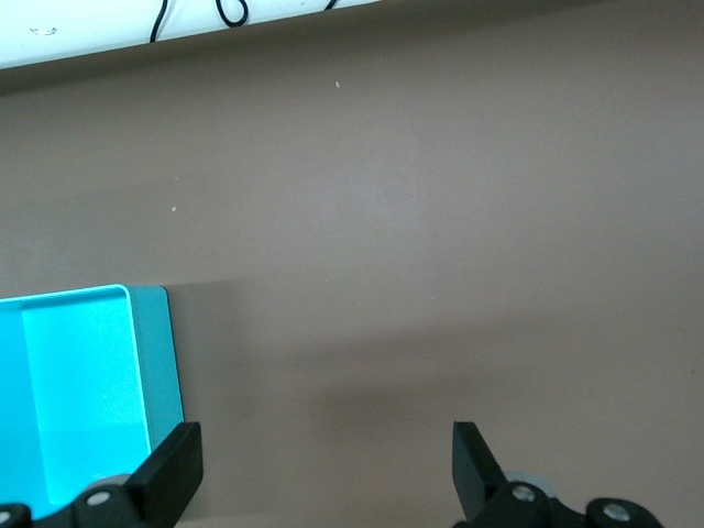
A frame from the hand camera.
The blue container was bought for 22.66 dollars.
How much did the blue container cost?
22.66 dollars
Can you tell if the surface at [678, 42] is more than 85 centimetres away from the camera? True or false?
False.
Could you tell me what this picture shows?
A mostly bare grey-brown surface with a bright blue open container at the left, black gripper fingers at the bottom edge, and a white area with dark cable at the top left.
Find the real distance, not the image one, between the surface at [678, 42] and the teal tray at [154, 363]. [centimeters] Reply in plain English.
Roughly 78.2 centimetres in a straight line.
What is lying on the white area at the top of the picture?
A thin black cable is lying on the white area.
Find the distance between the surface at [658, 405] and the surface at [569, 42]. [centimeters] Reply in plain English.
Close to 49.0 centimetres.
Work out how far the teal tray at [154, 363] is from the camera's viewpoint. [centimeters] Reply in plain English.
54.4 centimetres.
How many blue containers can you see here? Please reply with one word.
One
